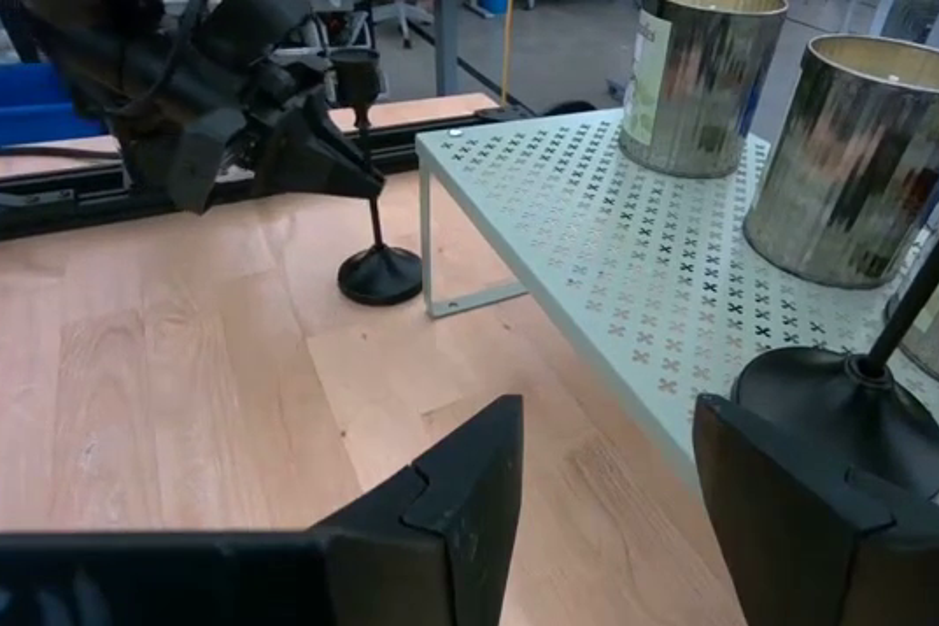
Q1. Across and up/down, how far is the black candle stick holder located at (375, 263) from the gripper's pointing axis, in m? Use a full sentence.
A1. In the gripper's frame, pointing the fingers straight at the black candle stick holder located at (375, 263) calls for a shift of 0.147 meters to the left and 0.056 meters down.

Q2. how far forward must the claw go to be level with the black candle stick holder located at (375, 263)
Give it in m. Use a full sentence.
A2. In the gripper's forward direction, the gap from the tips to the black candle stick holder located at (375, 263) measures 0.326 meters.

